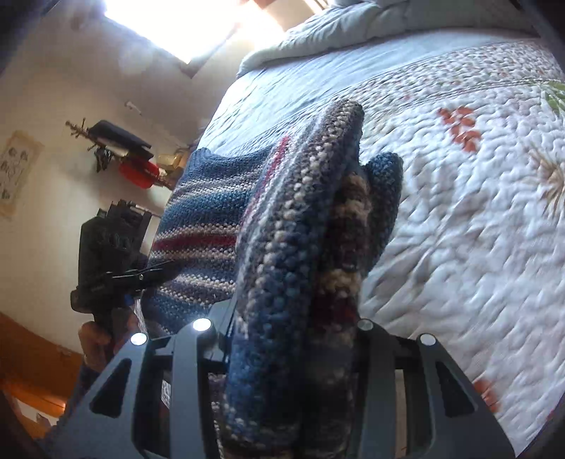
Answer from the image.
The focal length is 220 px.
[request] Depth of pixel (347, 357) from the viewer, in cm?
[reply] 6.6 cm
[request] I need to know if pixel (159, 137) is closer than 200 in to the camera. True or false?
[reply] True
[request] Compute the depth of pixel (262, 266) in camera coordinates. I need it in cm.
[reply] 6.7 cm
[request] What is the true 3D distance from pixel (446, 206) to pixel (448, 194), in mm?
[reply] 13 mm
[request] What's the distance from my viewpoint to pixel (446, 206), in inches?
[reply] 5.8 in
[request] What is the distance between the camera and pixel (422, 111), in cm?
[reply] 20.2 cm
